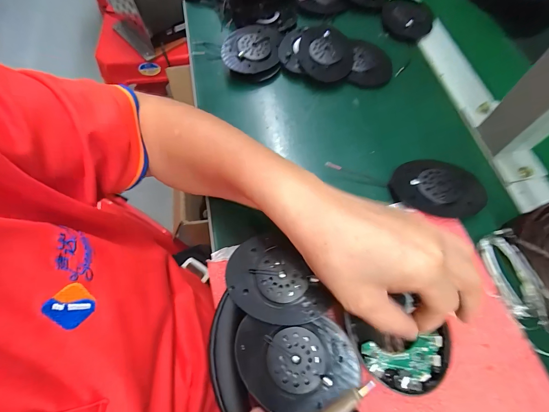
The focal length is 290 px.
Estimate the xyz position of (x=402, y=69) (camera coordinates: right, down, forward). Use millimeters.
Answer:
(159, -169, 354)

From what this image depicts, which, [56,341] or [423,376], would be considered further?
[423,376]

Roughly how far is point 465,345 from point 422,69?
31.2cm

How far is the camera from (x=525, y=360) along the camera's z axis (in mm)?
218

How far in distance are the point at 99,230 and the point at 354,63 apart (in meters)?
0.333

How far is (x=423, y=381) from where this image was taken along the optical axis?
0.662ft

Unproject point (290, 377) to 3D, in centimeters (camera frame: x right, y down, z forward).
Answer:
(1.1, 11.8, 19.7)

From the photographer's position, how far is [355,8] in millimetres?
401

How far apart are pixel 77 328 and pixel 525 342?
1.071 feet

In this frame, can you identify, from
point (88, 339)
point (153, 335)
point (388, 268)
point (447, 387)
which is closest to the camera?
point (388, 268)

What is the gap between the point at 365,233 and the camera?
163 millimetres

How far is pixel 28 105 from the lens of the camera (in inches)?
7.10

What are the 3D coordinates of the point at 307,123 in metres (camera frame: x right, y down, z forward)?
(0.038, -0.095, 0.330)

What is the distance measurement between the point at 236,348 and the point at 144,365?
8.6cm

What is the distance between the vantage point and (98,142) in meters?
0.214

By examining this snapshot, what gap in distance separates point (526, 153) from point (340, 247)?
268 mm

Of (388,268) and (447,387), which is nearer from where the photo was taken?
(388,268)

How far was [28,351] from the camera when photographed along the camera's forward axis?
15.9 centimetres

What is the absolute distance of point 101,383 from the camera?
0.196 metres

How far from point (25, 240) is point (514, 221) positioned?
0.366 meters

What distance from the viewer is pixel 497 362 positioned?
0.719 ft

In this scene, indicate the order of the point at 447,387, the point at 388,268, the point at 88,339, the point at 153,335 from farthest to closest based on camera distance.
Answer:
the point at 153,335 > the point at 447,387 > the point at 88,339 > the point at 388,268

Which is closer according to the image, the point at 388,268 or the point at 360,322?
the point at 388,268
